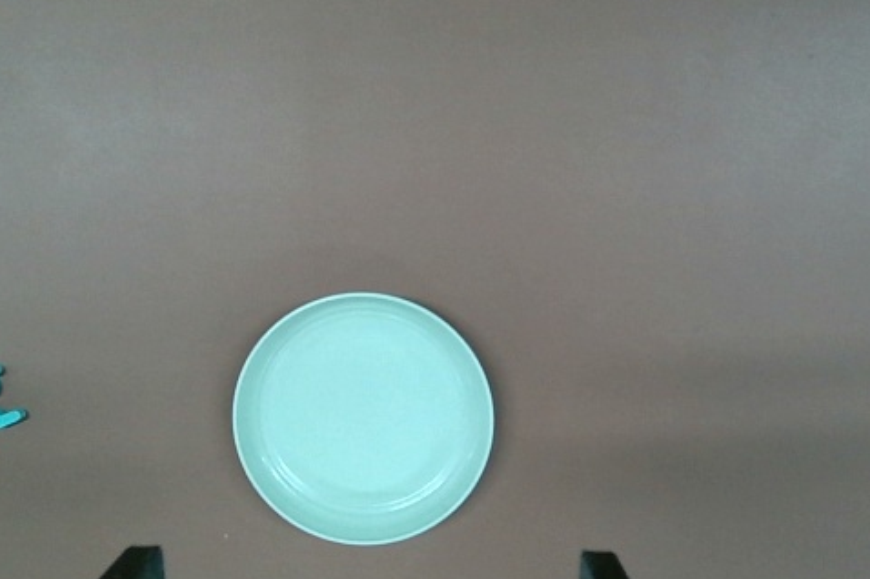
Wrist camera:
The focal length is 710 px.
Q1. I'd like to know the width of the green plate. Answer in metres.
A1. about 0.200 metres

